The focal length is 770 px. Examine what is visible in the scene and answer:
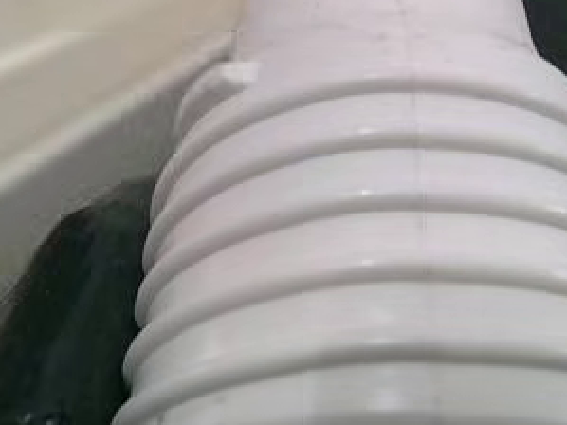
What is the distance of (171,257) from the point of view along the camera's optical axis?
0.208 feet

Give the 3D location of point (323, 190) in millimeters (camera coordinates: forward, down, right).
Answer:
(58, -2, 3)

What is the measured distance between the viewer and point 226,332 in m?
0.06

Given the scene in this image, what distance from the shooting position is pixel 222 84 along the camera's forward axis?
68 millimetres

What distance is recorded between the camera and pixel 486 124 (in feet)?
0.20

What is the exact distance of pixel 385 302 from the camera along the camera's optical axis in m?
0.06

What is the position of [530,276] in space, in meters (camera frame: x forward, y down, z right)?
(0.056, 0.005, 0.018)

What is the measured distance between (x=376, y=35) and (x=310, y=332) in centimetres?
2.6

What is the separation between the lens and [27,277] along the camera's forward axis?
0.224 feet

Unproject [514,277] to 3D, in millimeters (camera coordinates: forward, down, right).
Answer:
(56, 5, 17)

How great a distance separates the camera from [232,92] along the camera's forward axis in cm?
6.7

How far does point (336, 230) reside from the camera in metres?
0.06

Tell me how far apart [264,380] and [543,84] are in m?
0.03

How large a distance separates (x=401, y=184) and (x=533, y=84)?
17 mm

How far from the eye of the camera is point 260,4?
7.7 centimetres
